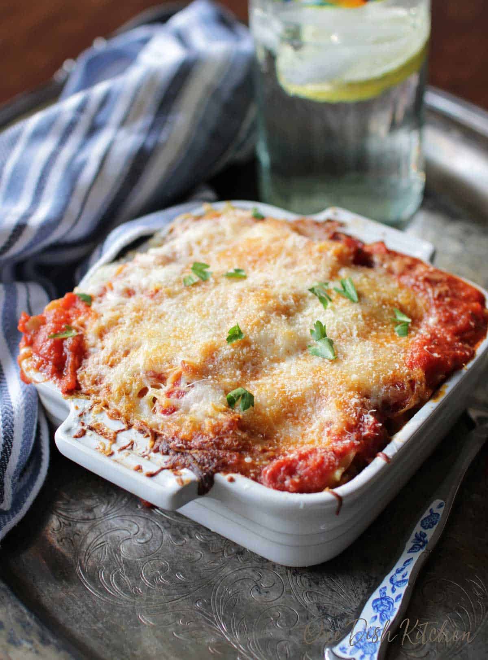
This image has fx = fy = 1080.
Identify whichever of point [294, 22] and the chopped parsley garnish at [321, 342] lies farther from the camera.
Point [294, 22] is deeper.

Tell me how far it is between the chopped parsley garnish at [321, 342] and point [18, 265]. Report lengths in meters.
That's roughly 0.181 meters.

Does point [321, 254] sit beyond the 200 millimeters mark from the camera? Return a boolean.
True

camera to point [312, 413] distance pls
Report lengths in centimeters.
39.2 centimeters, roughly.

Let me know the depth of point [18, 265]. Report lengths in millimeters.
It's about 524 millimeters away.

